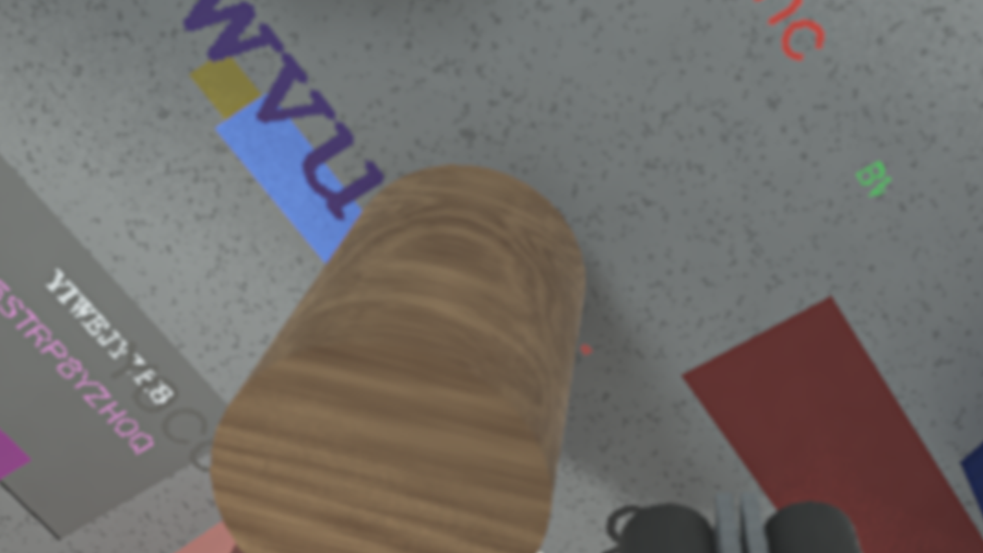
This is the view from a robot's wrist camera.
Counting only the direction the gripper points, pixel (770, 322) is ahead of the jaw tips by 0.044 metres.
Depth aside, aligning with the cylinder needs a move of 0.033 metres to the left and 0.020 metres up.
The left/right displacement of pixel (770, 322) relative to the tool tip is 0.009 metres to the right.
